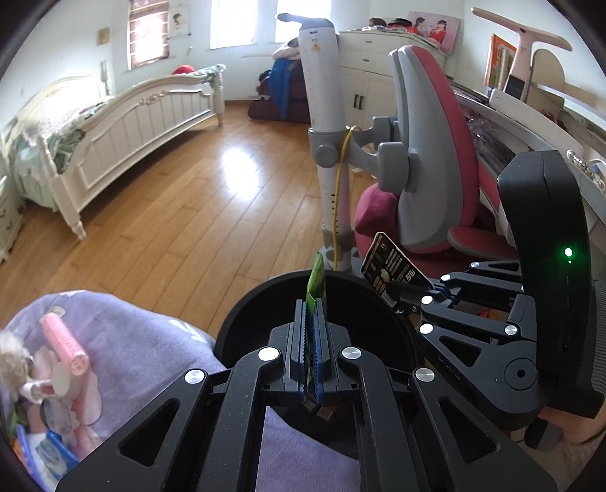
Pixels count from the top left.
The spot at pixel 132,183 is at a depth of 130.4cm.
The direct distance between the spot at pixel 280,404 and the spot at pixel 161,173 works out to 179.2cm.
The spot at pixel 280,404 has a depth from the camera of 6.8cm.
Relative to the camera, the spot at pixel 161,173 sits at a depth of 139.8cm.
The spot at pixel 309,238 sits 103.4cm from the camera.
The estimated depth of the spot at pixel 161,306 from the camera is 74.0cm.
